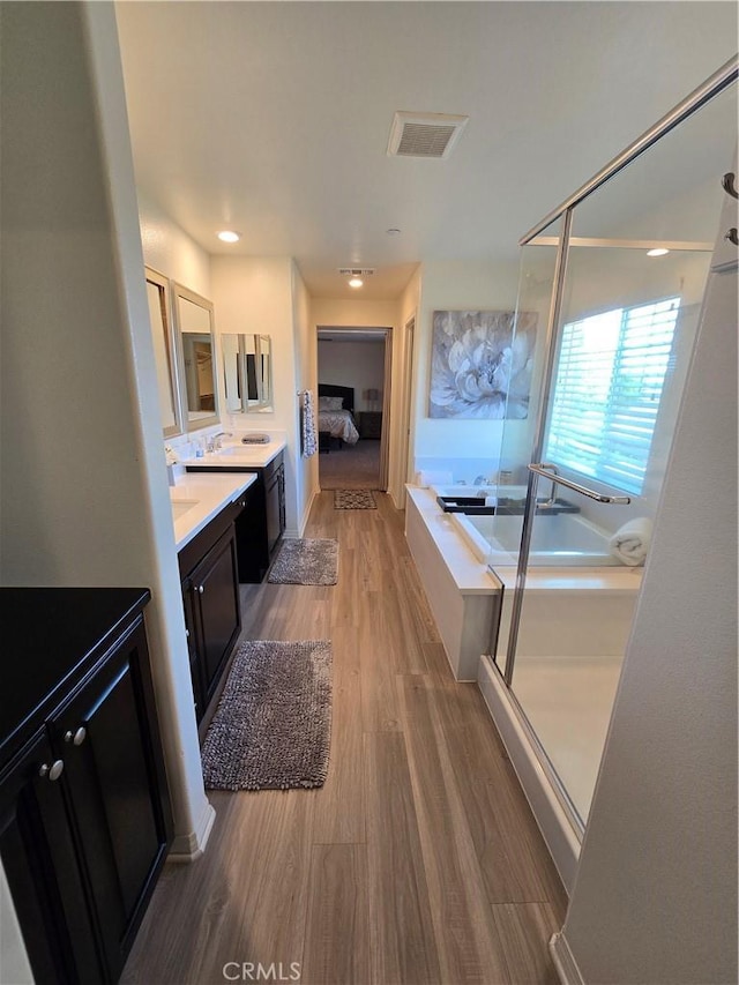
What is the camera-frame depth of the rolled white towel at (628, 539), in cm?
216.0
